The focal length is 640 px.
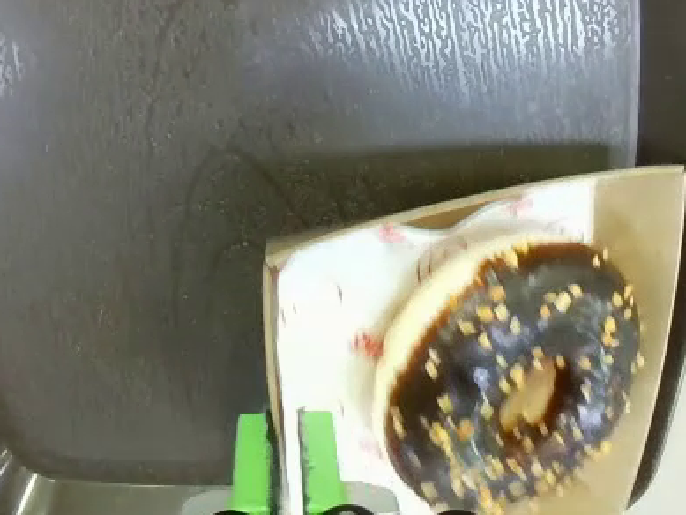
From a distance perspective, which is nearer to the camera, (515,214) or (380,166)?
(515,214)

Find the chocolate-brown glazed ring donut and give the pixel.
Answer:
[512,373]

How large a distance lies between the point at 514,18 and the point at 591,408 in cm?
12.2

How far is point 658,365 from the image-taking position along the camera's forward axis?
0.625 feet

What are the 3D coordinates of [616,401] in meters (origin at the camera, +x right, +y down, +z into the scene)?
(0.089, 0.046, 0.191)

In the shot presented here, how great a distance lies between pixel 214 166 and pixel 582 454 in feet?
0.496

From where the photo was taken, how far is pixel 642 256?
184 millimetres

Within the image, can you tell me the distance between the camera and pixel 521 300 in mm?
169

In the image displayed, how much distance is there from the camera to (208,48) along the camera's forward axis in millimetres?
181

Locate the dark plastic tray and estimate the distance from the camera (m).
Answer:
(275, 34), 0.180 m

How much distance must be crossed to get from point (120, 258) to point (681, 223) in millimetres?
181

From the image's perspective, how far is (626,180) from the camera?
0.177 m

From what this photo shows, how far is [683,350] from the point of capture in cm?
19.6

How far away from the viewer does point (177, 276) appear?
21.0 centimetres

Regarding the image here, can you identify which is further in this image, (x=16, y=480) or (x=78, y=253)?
(x=16, y=480)

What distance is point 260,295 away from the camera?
0.213m

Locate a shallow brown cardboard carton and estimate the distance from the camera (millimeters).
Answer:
(651,201), 178 millimeters

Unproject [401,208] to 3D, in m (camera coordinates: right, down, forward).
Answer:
(0.018, -0.015, 0.201)

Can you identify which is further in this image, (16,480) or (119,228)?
(16,480)

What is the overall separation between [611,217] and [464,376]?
66mm
